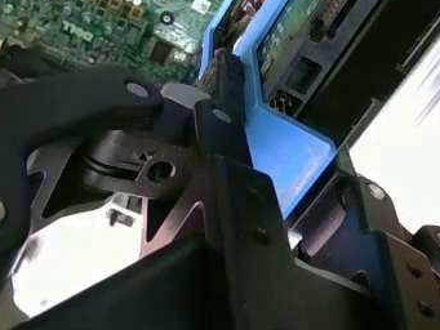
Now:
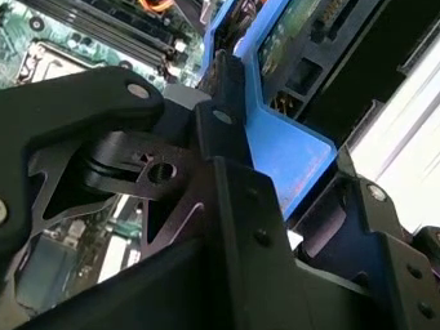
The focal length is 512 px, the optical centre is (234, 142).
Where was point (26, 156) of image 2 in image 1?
on the gripper
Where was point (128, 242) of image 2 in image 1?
hidden
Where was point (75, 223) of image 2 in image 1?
hidden
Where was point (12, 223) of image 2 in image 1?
on the gripper
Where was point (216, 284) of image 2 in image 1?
on the gripper
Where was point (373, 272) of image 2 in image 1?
on the gripper
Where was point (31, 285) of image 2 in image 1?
hidden
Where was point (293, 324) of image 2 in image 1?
on the gripper
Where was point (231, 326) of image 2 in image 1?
on the gripper
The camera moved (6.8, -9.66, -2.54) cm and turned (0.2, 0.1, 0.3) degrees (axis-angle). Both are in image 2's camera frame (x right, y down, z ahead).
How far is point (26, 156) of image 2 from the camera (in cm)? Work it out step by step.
In image 1: it moves with the camera, so can't triangulate
Depth by eye ≈ 7.8 cm
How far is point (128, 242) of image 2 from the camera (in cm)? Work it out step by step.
In image 1: hidden, so can't triangulate
Depth by eye ≈ 49.9 cm
